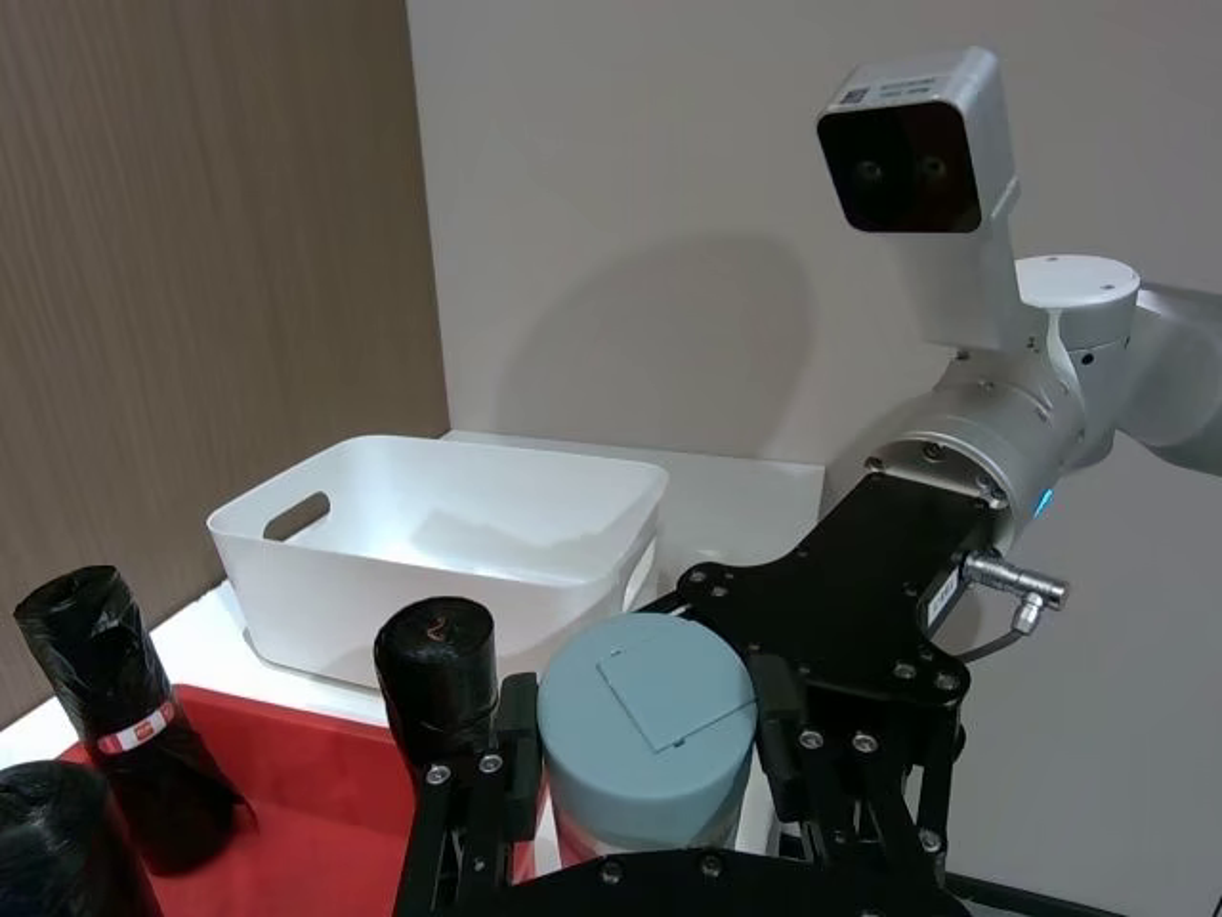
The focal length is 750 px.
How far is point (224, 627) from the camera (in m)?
0.591
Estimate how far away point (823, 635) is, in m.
0.202
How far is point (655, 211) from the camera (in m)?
0.822
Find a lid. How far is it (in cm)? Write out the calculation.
Pixel: (642, 711)
Endpoints: (542, 738), (754, 726)
Span in pixels = sqrt((754 - 542)^2 + (738 - 726)^2) = 212 px
True span: about 4.6 cm
Depth = focal length * true span / span in pixels = 750 * 4.6 / 212 = 16.3 cm
